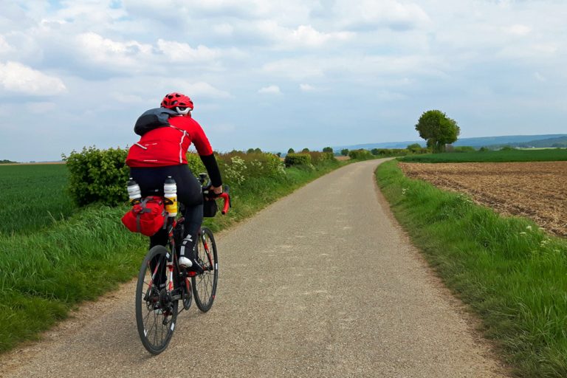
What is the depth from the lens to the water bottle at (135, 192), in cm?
361.5
